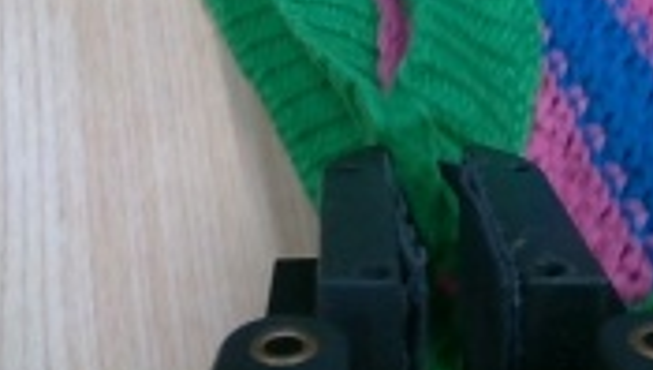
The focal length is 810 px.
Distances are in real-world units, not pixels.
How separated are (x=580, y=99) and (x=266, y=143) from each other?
0.047 metres

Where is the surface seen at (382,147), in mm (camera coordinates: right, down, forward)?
(7, -4, 96)

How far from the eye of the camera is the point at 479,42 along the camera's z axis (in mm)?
108

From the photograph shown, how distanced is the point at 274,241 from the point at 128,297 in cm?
2.3

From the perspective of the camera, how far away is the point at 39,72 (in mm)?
136

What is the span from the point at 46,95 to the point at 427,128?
0.226 ft

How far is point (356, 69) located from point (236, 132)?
0.101ft

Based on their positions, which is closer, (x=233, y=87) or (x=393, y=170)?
(x=393, y=170)

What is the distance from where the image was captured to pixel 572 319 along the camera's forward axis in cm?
7.1

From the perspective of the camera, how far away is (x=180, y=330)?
0.119 m

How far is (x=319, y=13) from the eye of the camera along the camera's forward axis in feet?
0.373

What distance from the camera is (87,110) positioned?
133 millimetres

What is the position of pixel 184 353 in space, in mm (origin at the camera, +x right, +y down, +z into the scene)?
(-20, 24, 117)

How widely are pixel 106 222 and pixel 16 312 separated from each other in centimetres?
1.8

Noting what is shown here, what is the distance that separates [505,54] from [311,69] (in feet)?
0.086

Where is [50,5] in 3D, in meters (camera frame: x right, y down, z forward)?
(-0.048, -0.031, 0.142)

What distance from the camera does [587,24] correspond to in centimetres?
11.5

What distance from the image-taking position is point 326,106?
0.108 m

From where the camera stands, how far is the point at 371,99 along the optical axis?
0.100 metres
